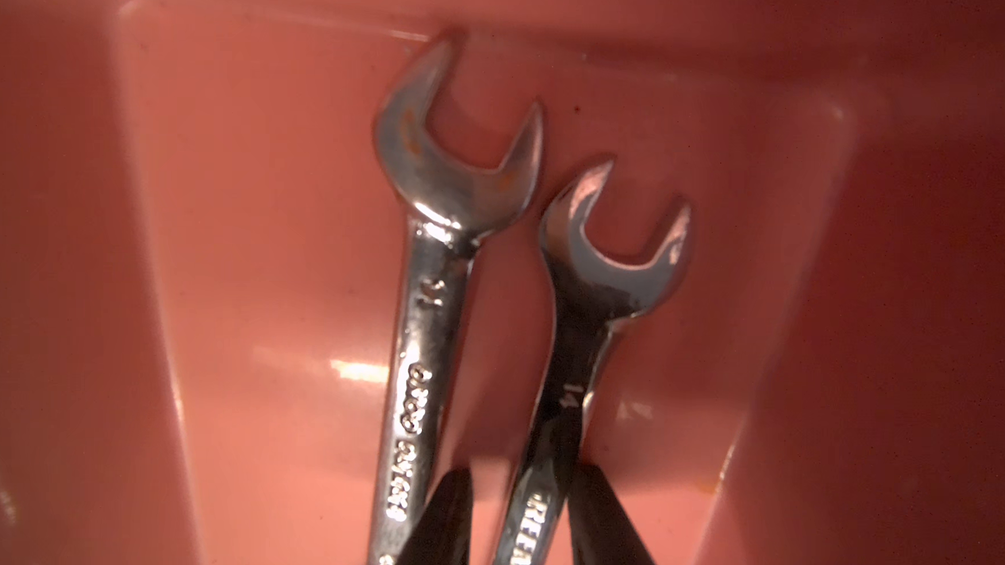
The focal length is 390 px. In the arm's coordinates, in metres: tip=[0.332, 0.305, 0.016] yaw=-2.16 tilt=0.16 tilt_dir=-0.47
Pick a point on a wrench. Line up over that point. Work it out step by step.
Wrench: at (559, 410)
Where the gripper would land: (507, 504)
Offset right in the picture ≈ 0.011 m
Offset up in the picture ≈ 0.028 m
Picture right, in the arm's axes = (cos(yaw), sin(yaw)) = (cos(-2.16), sin(-2.16)) = (-0.556, -0.831)
Picture up, in the arm's axes = (-sin(yaw), cos(yaw)) = (0.831, -0.556)
Move = offset right × picture right + offset up × picture up = 0.011 × (-0.556, -0.831) + 0.028 × (0.831, -0.556) = (0.017, -0.025) m
Goal = tip + move = (0.332, 0.305) + (0.017, -0.025) = (0.349, 0.280) m
Length of the move = √(0.017² + (-0.025)²) = 0.030 m
Lined up already (within 0.02 m)? 0.030 ≥ 0.02, so no
